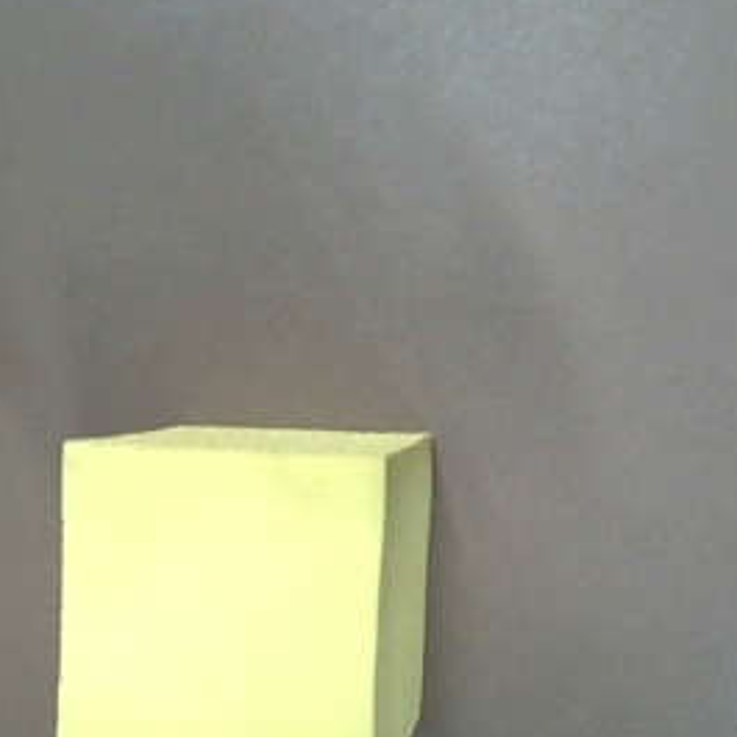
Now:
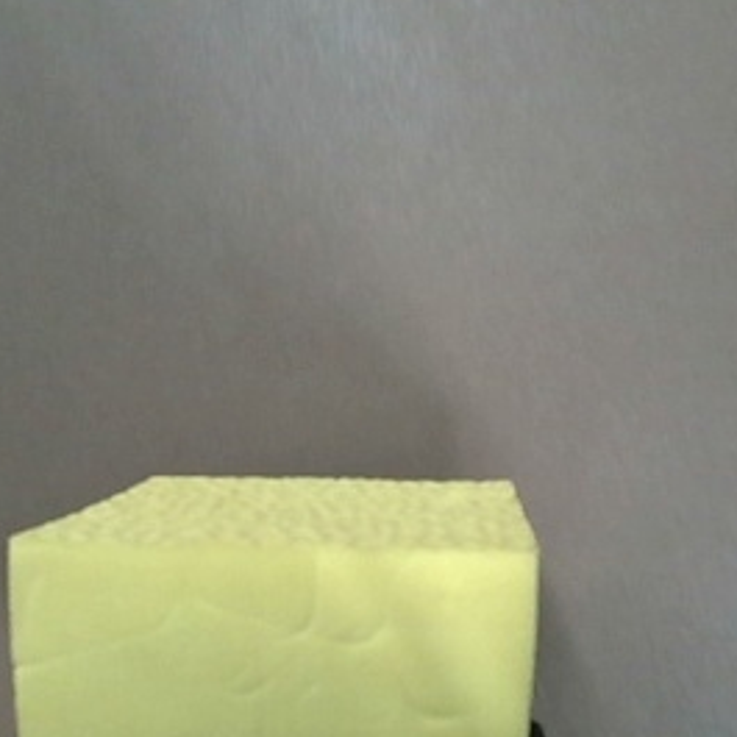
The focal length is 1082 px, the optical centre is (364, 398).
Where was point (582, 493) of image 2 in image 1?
[595, 640]
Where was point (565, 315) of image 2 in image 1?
[594, 496]
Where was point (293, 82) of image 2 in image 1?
[390, 286]
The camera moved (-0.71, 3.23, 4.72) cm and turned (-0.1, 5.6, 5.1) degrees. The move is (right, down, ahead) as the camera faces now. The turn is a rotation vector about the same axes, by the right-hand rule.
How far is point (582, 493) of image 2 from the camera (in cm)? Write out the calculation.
Match in image 1: (595, 640)
Lens distortion: small
Without the rotation = (595, 640) rotated by (0.1, -5.6, -5.1) degrees = (506, 618)
Disparity in y = 618 - 493 = 125 px
Pixels from centre = 618 - 398 = 220 px
Depth = (focal length · move down - pixels from centre · move ahead) / disparity = (1082 · 3.23 - 220 · 4.72) / 125 = (3494.86 - 1038.4) / 125 = 2456.46 / 125 = 19.7 cm
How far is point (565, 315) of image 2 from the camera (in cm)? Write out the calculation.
Match in image 1: (594, 496)
Lens distortion: small
Without the rotation = (594, 496) rotated by (0.1, -5.6, -5.1) degrees = (493, 477)
Disparity in y = 477 - 315 = 162 px
Pixels from centre = 477 - 398 = 79 px
Depth = (focal length · move down - pixels from centre · move ahead) / disparity = (1082 · 3.23 - 79 · 4.72) / 162 = (3494.86 - 372.88) / 162 = 3121.98 / 162 = 19.3 cm
